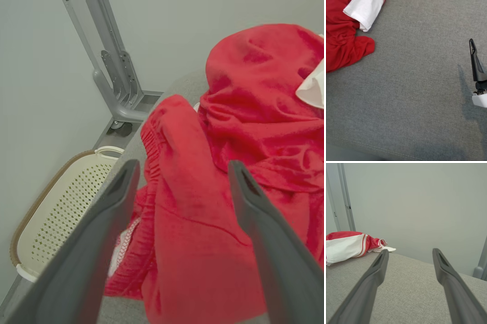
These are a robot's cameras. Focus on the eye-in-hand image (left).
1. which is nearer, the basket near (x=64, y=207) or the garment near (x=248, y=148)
The nearer one is the garment.
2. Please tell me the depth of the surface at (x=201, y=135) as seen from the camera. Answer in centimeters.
The depth is 17.1 centimeters.
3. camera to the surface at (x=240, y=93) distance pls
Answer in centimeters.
Roughly 18.3 centimeters.
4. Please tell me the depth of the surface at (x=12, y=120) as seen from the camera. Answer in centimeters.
Its depth is about 45.4 centimeters.
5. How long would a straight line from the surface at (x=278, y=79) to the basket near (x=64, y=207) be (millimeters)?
Estimated: 542 millimeters.
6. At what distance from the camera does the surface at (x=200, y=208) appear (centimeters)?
I'd estimate 11.9 centimeters.
